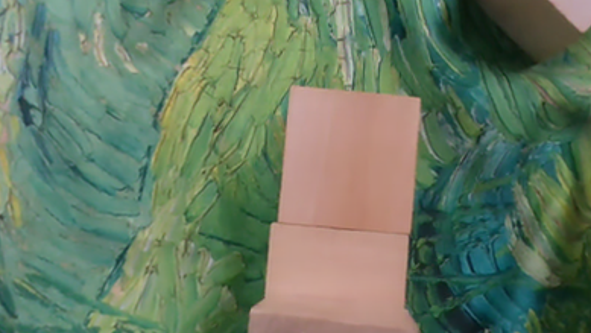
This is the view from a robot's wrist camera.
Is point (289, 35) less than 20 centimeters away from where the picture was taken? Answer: no
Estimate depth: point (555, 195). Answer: around 34 centimeters
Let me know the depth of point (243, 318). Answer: around 35 centimeters
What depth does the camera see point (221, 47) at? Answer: around 36 centimeters
